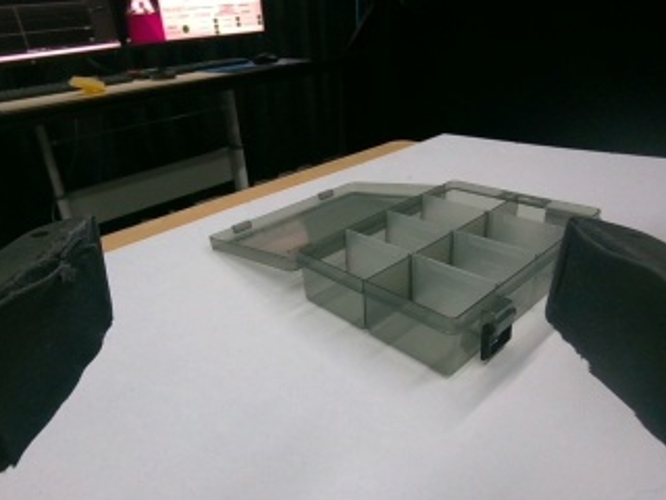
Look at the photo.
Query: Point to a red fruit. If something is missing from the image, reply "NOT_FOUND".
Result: NOT_FOUND
